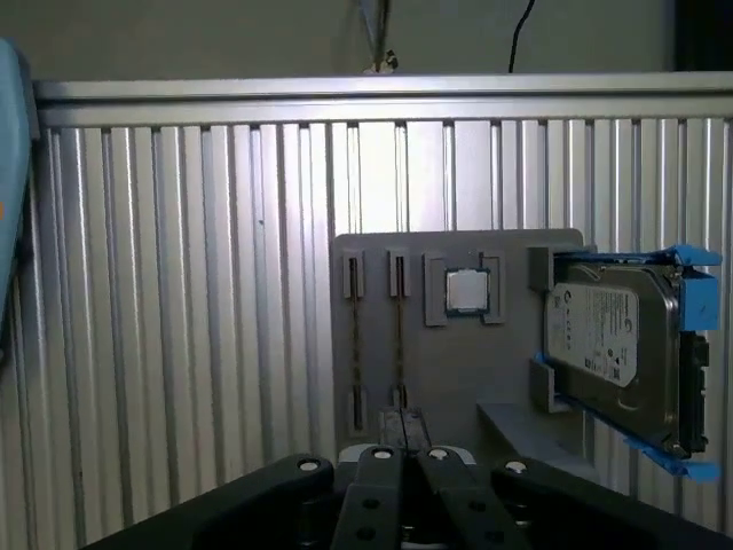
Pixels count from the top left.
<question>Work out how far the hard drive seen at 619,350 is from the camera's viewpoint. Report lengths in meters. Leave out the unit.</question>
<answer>0.271</answer>
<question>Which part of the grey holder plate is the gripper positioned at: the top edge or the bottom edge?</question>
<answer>The bottom edge</answer>
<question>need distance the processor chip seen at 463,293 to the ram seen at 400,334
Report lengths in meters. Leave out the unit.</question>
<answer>0.060</answer>
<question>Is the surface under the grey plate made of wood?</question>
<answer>No, it is a ridged metal surface.</answer>
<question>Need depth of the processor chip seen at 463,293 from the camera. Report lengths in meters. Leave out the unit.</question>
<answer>0.359</answer>
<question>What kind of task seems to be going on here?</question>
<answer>Handling computer parts</answer>
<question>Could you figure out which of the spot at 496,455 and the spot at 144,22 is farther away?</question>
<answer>spot at 144,22</answer>
